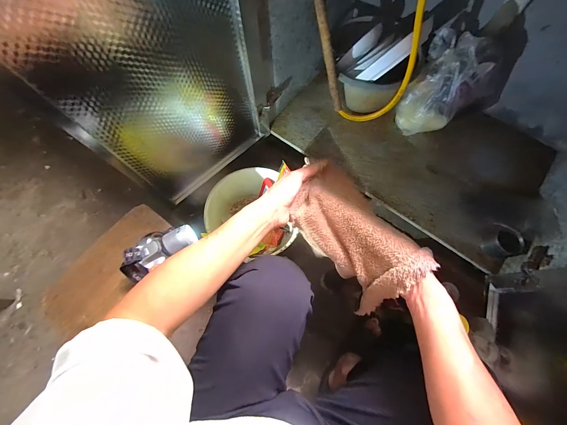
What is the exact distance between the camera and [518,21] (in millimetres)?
605

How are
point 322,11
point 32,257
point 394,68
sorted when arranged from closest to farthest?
point 322,11 < point 394,68 < point 32,257

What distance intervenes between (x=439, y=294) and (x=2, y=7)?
2.083 ft

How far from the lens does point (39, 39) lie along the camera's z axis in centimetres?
32.6

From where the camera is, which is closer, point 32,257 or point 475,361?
point 475,361

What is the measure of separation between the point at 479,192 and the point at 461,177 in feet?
0.227

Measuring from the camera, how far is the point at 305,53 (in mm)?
741

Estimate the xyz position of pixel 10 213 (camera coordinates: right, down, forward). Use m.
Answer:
(-0.923, 0.004, 0.837)

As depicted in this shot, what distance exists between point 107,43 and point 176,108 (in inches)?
13.10

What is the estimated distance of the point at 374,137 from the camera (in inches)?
31.73

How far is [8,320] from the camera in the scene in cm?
74.2

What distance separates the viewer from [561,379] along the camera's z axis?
51.8 cm

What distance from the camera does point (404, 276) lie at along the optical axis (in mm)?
352

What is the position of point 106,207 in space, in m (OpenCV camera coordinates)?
(-0.642, -0.019, 0.899)

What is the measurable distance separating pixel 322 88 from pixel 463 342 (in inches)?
31.62

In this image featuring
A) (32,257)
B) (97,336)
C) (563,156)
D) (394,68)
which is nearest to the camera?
(97,336)

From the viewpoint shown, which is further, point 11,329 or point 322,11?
point 11,329

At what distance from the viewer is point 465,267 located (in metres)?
0.733

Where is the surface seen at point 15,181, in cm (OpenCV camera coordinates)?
(-99.0, -11.6, 91.2)

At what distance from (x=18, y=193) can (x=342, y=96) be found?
3.975ft

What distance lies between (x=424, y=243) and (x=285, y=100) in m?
0.645

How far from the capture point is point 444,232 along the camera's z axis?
2.279 feet
